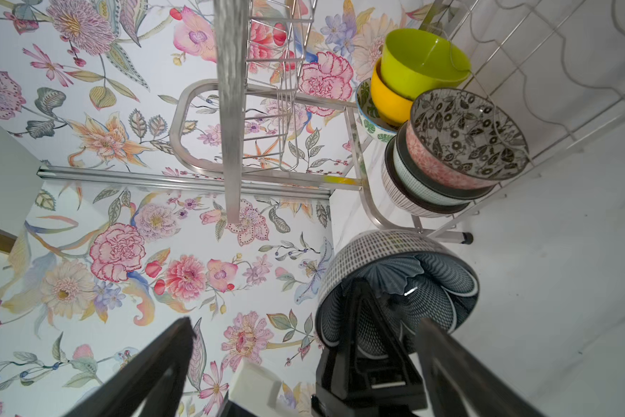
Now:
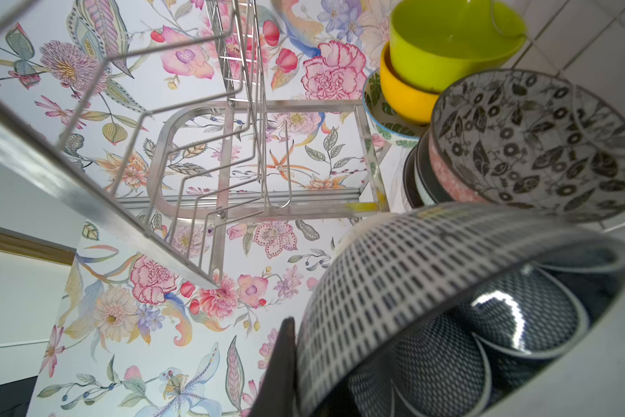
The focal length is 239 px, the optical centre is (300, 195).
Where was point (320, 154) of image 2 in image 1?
[300, 152]
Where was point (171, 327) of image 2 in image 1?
[132, 306]
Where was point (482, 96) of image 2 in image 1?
[441, 105]
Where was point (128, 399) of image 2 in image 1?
[75, 379]
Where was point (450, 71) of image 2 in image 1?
[423, 84]
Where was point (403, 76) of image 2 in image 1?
[390, 84]
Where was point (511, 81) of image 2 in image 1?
[459, 98]
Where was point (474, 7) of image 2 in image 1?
[439, 47]
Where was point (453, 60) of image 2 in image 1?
[425, 77]
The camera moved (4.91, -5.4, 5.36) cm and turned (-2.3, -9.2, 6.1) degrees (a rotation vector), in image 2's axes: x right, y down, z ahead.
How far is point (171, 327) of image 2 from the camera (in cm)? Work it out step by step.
Match in image 1: (132, 306)
Lens distortion: small, but non-square pixels can throw off triangulation
Estimated depth ~ 70.3 cm
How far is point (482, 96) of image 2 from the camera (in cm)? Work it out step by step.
Match in image 1: (441, 105)
Lens distortion: small
Corrected for the turn = (441, 105) rotated by (2.3, 9.2, -6.1) degrees = (489, 64)
Shift in y = 64 - 96 = -32 px
Pixels from centre = 64 - 195 = -131 px
Depth = (focal length * move down - pixels from centre * move ahead) / shift = (239 * (-5.4) - (-131) * 5.36) / (-32) = (-1290.6 - (-702.16)) / (-32) = -588.44 / (-32) = 18.4 cm
